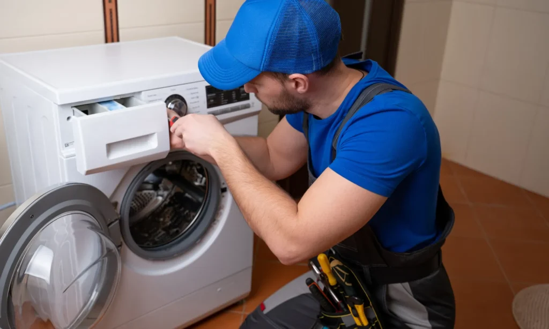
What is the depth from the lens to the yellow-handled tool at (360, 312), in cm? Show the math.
Opposite edges: (353, 296), (363, 326)
Real size parallel to the image plane: about 7.9 cm
Size in the image = sqrt((363 - 353)^2 + (326 - 296)^2) = 32 px
Focal length: about 520 px
Distance = focal length * real size / size in the image = 520 * 7.9 / 32 = 128.4 cm
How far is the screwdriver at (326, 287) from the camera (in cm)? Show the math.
Opposite edges: (309, 260), (341, 310)
Real size parallel to the image plane: about 15.5 cm
Size in the image = sqrt((341 - 309)^2 + (310 - 260)^2) = 59 px
Distance = focal length * real size / size in the image = 520 * 15.5 / 59 = 136.6 cm
